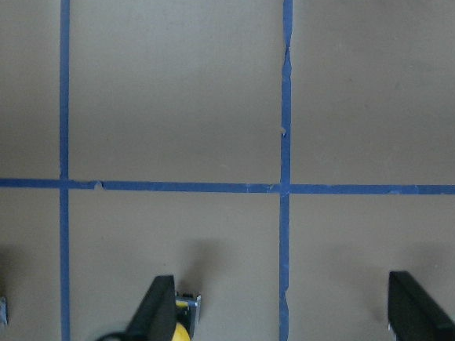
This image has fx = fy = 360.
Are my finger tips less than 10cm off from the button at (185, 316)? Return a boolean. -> False
